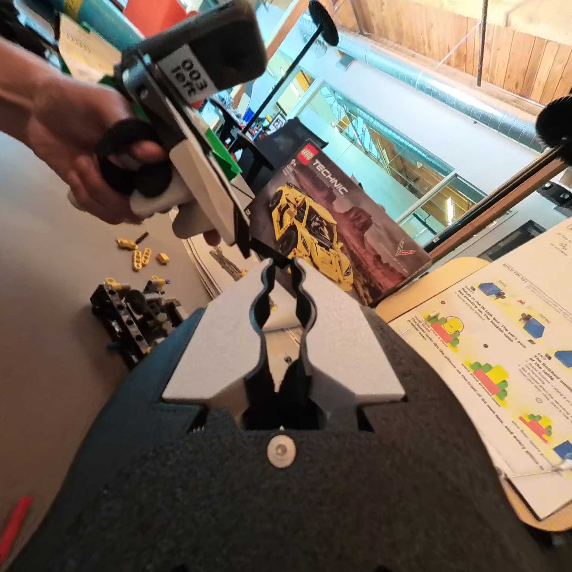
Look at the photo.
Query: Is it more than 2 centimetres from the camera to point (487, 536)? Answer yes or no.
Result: yes
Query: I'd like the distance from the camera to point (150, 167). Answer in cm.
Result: Roughly 15.3 centimetres.
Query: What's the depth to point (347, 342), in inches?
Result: The camera is 3.1 inches from point (347, 342).
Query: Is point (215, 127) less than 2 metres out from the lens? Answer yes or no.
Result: no
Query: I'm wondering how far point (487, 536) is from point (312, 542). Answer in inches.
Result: It comes to 1.1 inches.
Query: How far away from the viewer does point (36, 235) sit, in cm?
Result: About 21.9 centimetres.
